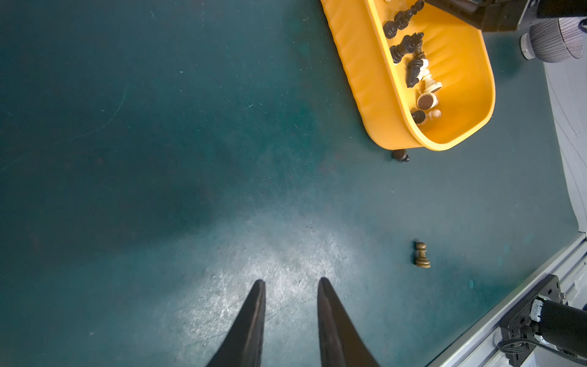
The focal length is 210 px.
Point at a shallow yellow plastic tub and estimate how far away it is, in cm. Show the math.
Position in the image: (453, 46)
Edges: (350, 85), (483, 41)
Apparent span = √((483 - 350)² + (85 - 41)²) = 140 px
True span ≈ 16.4 cm
Distance = focal length × true span / apparent span = 210 × 16.4 / 140 = 24.6 cm
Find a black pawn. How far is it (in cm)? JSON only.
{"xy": [416, 63], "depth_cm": 26.5}
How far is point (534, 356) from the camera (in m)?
0.332
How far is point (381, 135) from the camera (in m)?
0.218
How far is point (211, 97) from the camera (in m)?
0.176
